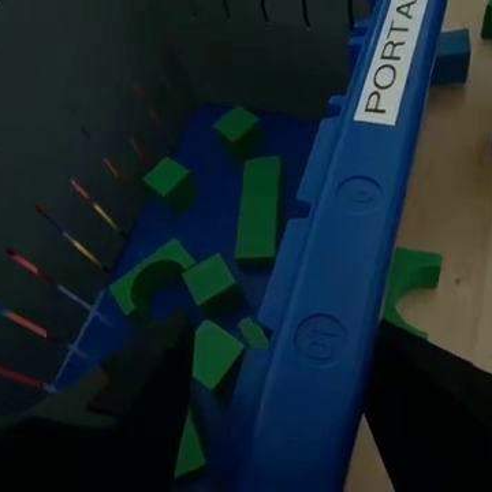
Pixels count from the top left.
Setting something down next to the narrow green block near (170, 182) but not between the long green block near (261, 183) and the narrow green block near (170, 182), which side of the narrow green block near (170, 182) should it go, left or right?

left

To drag the narrow green block near (170, 182) toward the centre of the photo, which way should it be pulled, left or right?

right

